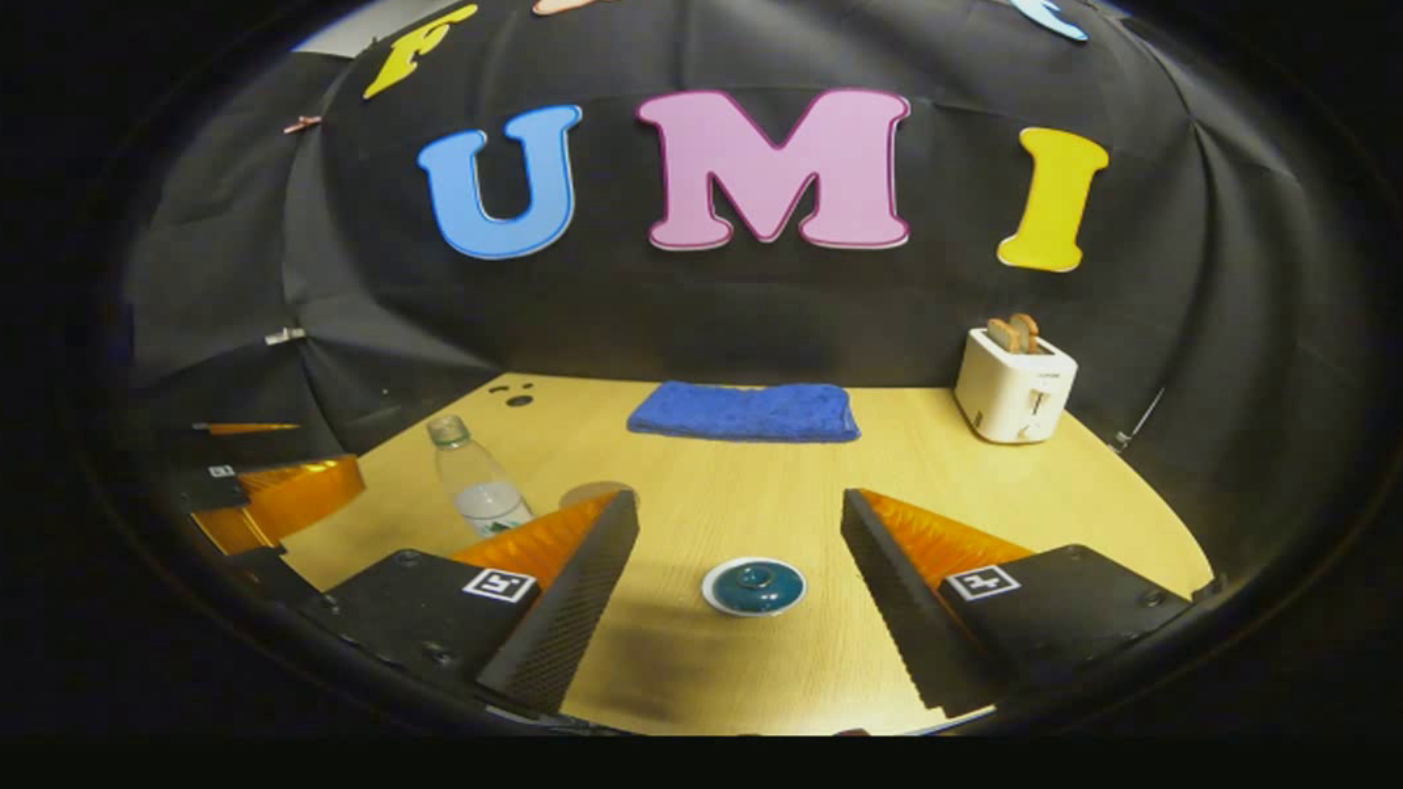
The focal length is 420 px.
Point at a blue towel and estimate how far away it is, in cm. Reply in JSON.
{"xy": [791, 412], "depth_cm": 67.0}
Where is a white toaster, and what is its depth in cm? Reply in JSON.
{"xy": [1013, 385], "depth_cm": 53.2}
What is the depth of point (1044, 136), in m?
0.469
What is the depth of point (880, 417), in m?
0.694
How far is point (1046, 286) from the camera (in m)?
0.612
